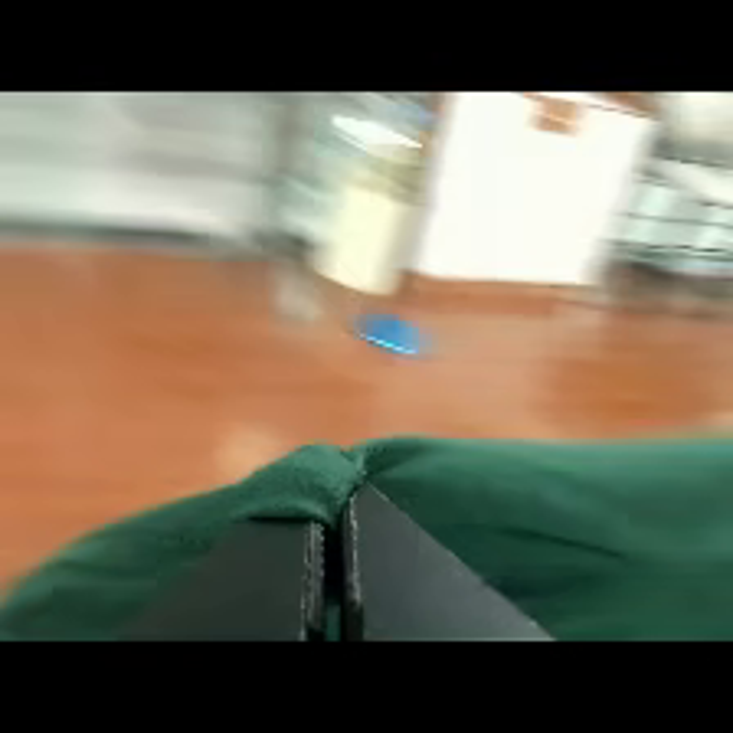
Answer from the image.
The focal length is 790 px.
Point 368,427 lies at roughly 115.0 cm from the camera.
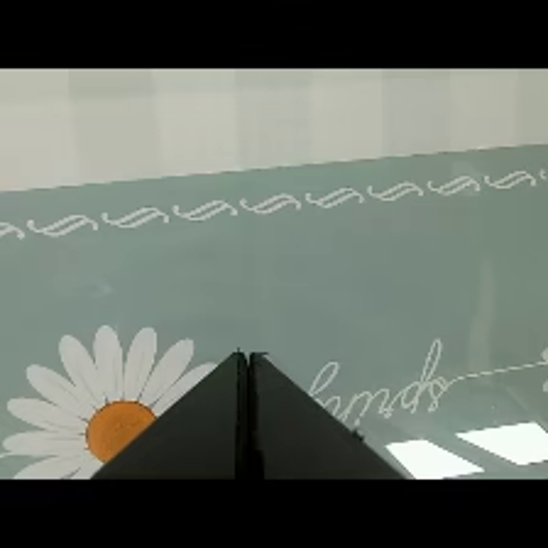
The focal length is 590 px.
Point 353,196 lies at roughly 31.6 cm from the camera.
